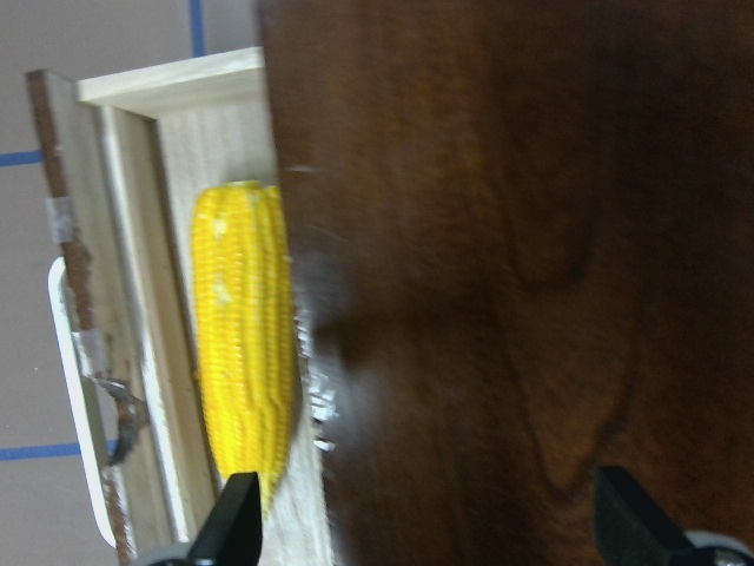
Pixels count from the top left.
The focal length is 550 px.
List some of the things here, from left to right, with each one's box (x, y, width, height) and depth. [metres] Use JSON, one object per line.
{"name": "wooden drawer", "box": [28, 48, 303, 518], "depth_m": 0.271}
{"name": "yellow corn cob", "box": [192, 182, 103, 331], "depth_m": 0.269}
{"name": "dark wooden cabinet", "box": [262, 0, 492, 566], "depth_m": 0.211}

